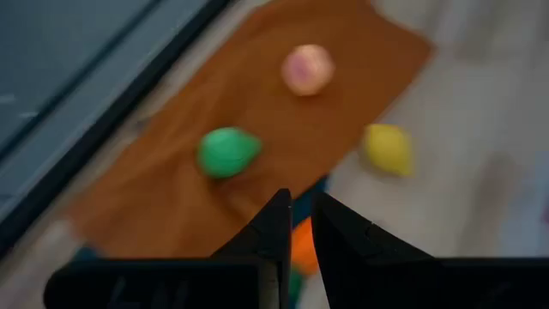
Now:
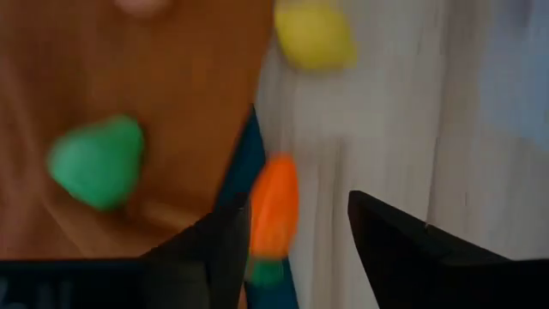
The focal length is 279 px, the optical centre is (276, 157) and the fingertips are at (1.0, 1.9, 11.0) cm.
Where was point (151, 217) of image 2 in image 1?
[233, 202]
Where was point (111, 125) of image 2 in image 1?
[248, 134]
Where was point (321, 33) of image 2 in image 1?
[394, 150]
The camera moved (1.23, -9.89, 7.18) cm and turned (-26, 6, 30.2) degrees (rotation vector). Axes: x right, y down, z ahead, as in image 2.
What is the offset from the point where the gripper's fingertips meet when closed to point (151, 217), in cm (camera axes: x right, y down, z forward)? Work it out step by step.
Match in image 1: (233, 202)
Lens distortion: small
Without the rotation = (233, 202) rotated by (26, -6, -30.2) degrees = (199, 103)
Disparity in y = 103 - 217 = -114 px
Pixels from centre = 103 - 157 = -54 px
Depth = (focal length · move down - pixels from centre · move ahead) / disparity = (279 · (-9.89) - (-54) · 7.18) / (-114) = (-2759.31 - (-387.72)) / (-114) = -2371.59 / (-114) = 20.8 cm
Right of the camera = (x - centre x) · depth / focal length = (151 - 276) · 20.8 / 279 = -9.3 cm
Down from the camera = (y - centre y) · depth / focal length = (217 - 157) · 20.8 / 279 = 4.5 cm
Offset = (right, down, depth) - fingertips = (-9.3, 4.5, 20.8) - (1.0, 1.9, 11.0) = (-10.3, 2.6, 9.8) cm
Between the fingers? no
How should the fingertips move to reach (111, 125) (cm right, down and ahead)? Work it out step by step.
Match in image 1: (248, 134)
Lens distortion: small
Without the rotation = (248, 134) rotated by (26, -6, -30.2) degrees = (167, 26)
Disparity in y = 26 - 125 = -99 px
Pixels from centre = 26 - 157 = -131 px
Depth = (focal length · move down - pixels from centre · move ahead) / disparity = (279 · (-9.89) - (-131) · 7.18) / (-99) = (-2759.31 - (-940.58)) / (-99) = -1818.73 / (-99) = 18.4 cm
Right of the camera = (x - centre x) · depth / focal length = (111 - 276) · 18.4 / 279 = -10.9 cm
Down from the camera = (y - centre y) · depth / focal length = (125 - 157) · 18.4 / 279 = -2.1 cm
Offset = (right, down, depth) - fingertips = (-10.9, -2.1, 18.4) - (1.0, 1.9, 11.0) = (-11.9, -4.0, 7.4) cm
Between the fingers? no
